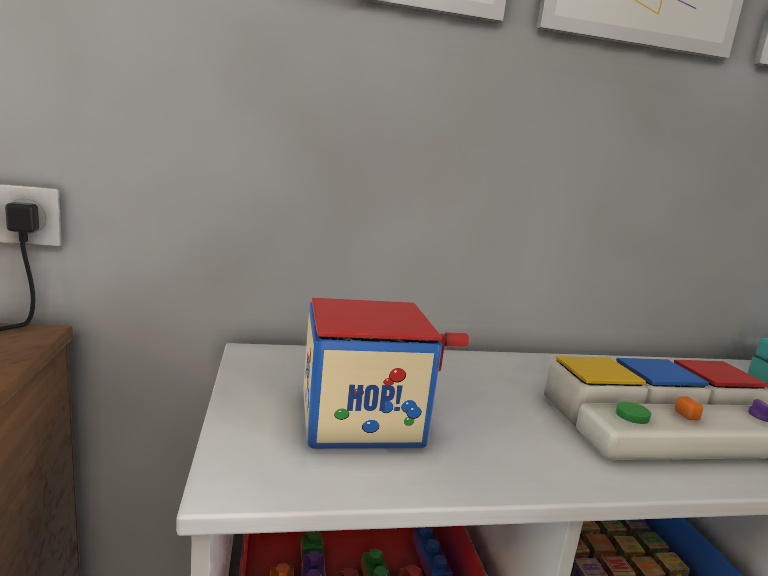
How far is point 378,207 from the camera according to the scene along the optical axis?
857mm

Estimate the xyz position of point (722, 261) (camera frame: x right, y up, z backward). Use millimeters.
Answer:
(640, 50, -1000)

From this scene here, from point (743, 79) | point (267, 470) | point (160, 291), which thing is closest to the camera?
point (267, 470)

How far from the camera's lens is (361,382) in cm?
57.2

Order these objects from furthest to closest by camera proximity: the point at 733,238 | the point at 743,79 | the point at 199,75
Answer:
the point at 733,238 > the point at 743,79 > the point at 199,75

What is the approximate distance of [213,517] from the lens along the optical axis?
0.472m

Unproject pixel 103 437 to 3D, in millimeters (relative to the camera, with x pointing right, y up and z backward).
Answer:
(-468, -249, -882)

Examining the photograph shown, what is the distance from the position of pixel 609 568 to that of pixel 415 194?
685 millimetres

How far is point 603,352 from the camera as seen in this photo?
101.0cm

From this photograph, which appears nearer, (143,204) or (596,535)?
(143,204)

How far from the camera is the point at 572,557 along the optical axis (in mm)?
604

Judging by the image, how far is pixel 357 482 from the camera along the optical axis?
53.9 centimetres

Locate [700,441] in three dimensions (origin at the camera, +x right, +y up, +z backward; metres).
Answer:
(0.383, -0.186, -0.641)

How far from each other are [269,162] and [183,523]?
525 millimetres

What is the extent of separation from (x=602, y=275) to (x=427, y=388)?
530 mm

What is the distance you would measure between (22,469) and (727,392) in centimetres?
94.3

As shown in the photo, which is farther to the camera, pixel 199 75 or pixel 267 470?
pixel 199 75

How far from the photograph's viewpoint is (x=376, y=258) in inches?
34.63

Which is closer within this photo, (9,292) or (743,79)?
(9,292)

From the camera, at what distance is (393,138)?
83.0 cm

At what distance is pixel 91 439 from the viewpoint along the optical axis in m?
0.880

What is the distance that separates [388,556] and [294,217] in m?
0.582

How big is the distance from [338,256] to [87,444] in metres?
0.523
